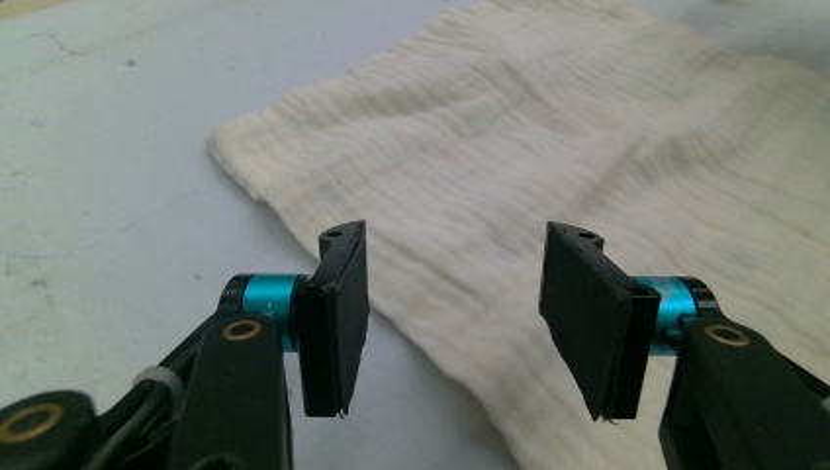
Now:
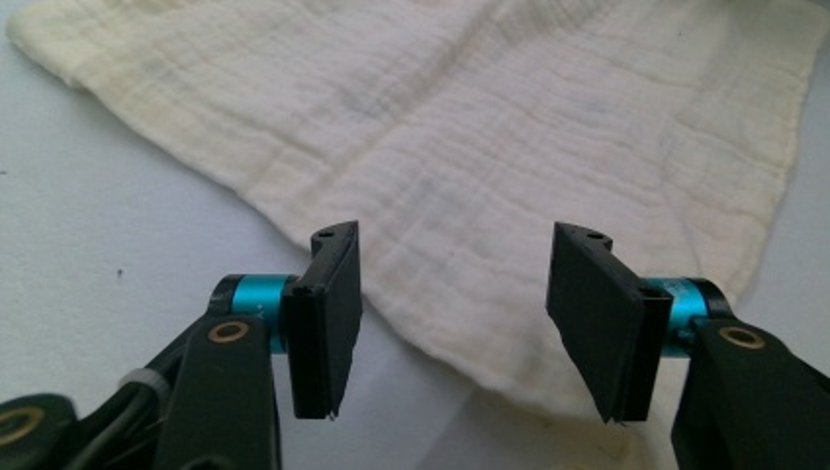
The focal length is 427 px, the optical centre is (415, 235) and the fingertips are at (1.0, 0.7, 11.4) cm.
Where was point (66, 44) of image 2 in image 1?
[252, 158]
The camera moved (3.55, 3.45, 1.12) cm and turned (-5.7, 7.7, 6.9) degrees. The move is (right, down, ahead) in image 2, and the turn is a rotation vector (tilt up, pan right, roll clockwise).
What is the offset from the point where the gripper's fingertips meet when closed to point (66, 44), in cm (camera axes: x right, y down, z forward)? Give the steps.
In image 1: (252, 158)
Lens distortion: small
Corrected for the turn = (252, 158) rotated by (5.7, -7.7, -6.9) degrees = (166, 132)
Disparity in x = 166 - 66 = 100 px
Pixels from centre = 166 - 415 = -249 px
Depth = (focal length * move right - pixels from centre * move ahead) / disparity = (427 * 3.55 - (-249) * 1.12) / 100 = (1515.85 - (-278.88)) / 100 = 1794.73 / 100 = 17.9 cm
Right of the camera: about -14.8 cm
Down from the camera: about -8.1 cm
From the fingertips = (right, down, depth) - fingertips = (-14.8, -8.1, 17.9) - (1.0, 0.7, 11.4) = (-15.8, -8.8, 6.5) cm
Between the fingers? no
